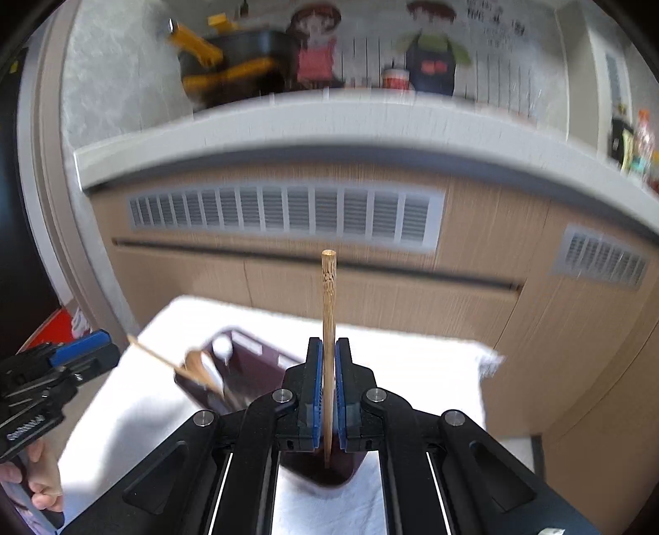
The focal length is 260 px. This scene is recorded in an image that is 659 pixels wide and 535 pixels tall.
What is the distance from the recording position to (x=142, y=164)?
0.324 metres

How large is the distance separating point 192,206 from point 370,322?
350 mm

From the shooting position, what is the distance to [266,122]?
0.258m

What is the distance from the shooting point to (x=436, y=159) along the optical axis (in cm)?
25.8

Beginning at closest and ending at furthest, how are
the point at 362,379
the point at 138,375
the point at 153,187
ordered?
1. the point at 362,379
2. the point at 138,375
3. the point at 153,187

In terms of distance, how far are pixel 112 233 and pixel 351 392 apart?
2.265ft

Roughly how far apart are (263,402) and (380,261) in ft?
0.939

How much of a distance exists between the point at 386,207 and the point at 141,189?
1.472 ft

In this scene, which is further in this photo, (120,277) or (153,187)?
(120,277)

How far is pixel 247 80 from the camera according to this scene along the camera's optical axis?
1.373ft

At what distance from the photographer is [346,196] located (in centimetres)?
30.9

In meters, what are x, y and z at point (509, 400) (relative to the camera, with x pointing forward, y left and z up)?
(0.418, -0.415, -0.299)

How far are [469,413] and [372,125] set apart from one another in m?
0.360

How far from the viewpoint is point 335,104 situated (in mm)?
233

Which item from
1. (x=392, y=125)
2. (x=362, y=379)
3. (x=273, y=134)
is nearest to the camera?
(x=362, y=379)

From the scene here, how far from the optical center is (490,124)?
19.7cm

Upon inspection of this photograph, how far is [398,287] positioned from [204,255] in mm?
338

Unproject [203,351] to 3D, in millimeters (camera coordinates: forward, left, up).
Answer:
(222, 125, -81)

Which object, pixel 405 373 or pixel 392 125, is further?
pixel 405 373

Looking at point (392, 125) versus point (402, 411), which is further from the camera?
point (392, 125)

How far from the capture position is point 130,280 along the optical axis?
1.768 feet

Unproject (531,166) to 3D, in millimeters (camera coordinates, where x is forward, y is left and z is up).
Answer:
(203, -224, 116)

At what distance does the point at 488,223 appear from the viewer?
27.4 cm
